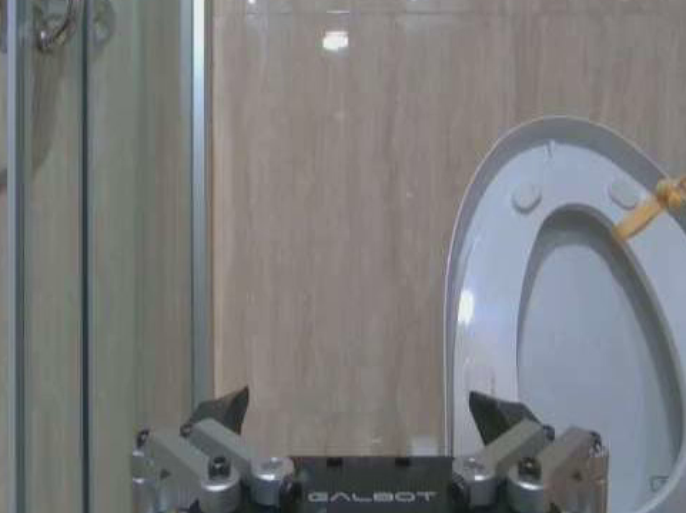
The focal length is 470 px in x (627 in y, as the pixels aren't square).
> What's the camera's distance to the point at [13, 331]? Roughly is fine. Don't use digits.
Forty-two centimetres
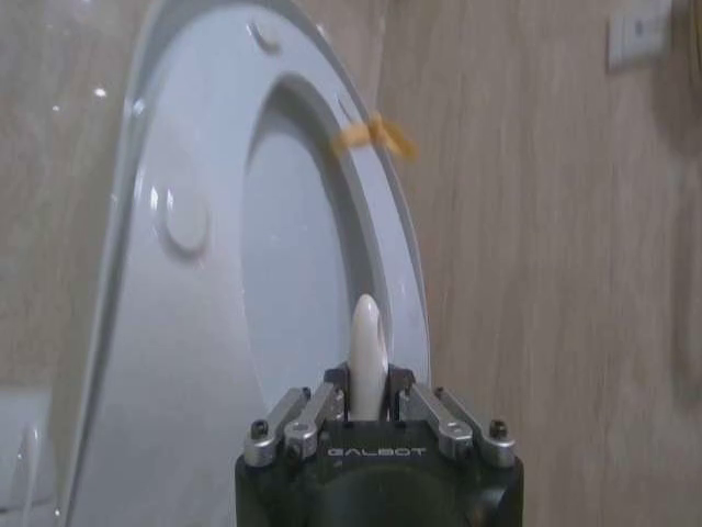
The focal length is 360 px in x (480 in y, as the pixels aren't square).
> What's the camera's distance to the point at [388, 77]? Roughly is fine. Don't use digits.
One hundred three centimetres
